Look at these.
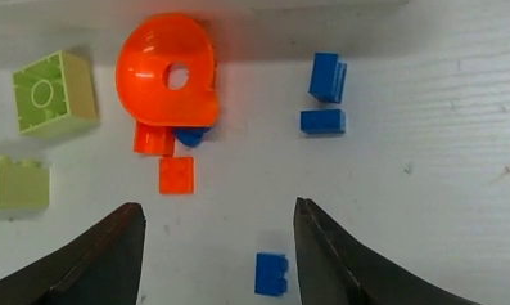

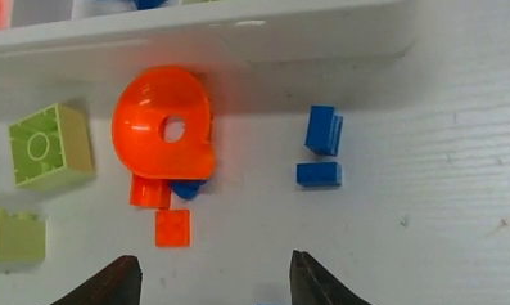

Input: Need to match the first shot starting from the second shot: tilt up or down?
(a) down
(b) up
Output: a
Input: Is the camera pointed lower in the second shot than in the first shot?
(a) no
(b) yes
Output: a
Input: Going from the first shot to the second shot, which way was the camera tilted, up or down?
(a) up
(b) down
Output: a
